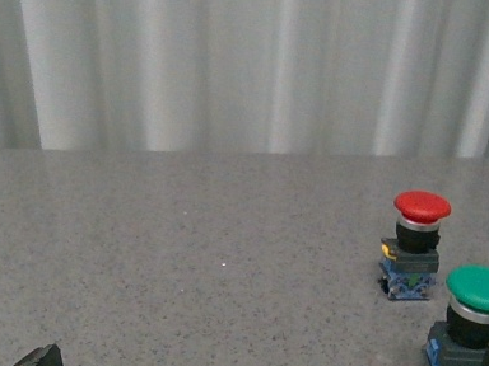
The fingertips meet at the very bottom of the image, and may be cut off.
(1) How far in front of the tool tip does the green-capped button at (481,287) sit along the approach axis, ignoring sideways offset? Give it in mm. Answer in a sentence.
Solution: The forward offset of the green-capped button at (481,287) from the gripper's fingertips along the approach axis is 141 mm.
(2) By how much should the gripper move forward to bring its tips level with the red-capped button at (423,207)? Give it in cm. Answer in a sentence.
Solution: The forward distance from the fingertips along the gripper's axis to the red-capped button at (423,207) is 23.7 cm.
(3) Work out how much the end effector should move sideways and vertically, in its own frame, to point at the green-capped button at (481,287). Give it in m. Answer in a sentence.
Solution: The gripper should go 0.129 m to the right and 0.079 m down.
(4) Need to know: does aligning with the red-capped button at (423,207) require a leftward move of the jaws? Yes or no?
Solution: No.
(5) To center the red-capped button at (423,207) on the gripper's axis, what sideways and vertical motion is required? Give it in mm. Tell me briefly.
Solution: Move 132 mm to the right and 79 mm down.
